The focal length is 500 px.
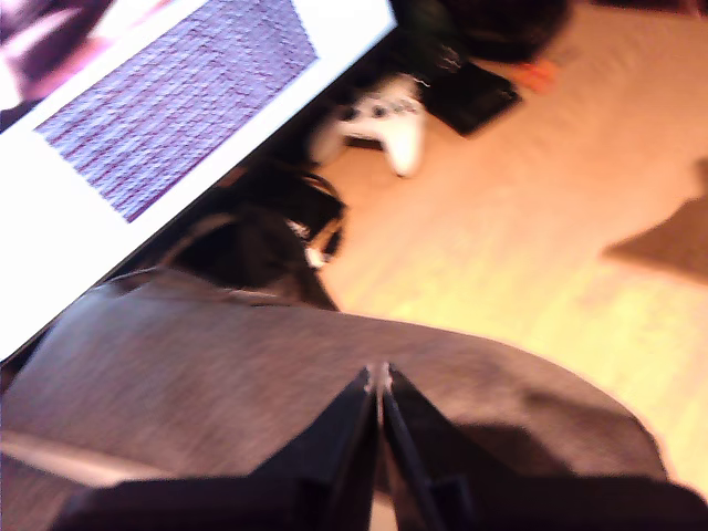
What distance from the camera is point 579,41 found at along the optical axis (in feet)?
2.12

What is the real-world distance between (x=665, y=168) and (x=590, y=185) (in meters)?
0.07

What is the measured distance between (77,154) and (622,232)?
485 millimetres

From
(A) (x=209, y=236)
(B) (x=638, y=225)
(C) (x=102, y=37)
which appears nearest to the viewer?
(C) (x=102, y=37)

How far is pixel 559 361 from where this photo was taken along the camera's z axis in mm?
423

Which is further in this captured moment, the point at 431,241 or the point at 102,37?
the point at 431,241

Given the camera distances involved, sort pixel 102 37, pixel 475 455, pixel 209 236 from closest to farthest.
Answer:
1. pixel 475 455
2. pixel 102 37
3. pixel 209 236

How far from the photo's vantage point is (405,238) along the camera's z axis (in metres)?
0.55

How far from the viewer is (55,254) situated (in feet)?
1.42

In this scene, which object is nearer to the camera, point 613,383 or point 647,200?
point 613,383

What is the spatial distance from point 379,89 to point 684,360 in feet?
1.50

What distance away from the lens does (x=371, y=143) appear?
0.65 metres

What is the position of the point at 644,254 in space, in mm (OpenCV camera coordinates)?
(255, -15, 453)

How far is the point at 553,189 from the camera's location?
0.52m

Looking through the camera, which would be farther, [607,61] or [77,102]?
[607,61]

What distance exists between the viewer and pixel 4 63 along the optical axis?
358mm

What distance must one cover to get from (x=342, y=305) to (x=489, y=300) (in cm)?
14.9

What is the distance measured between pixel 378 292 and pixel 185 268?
24.7 cm

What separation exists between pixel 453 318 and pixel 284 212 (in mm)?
251

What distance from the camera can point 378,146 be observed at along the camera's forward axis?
646mm

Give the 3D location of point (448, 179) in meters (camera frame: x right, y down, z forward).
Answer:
(0.100, -0.106, 0.577)

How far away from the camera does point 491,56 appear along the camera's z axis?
0.66m

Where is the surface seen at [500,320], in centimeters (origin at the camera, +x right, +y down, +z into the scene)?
(12.7, 4.5, 45.9)
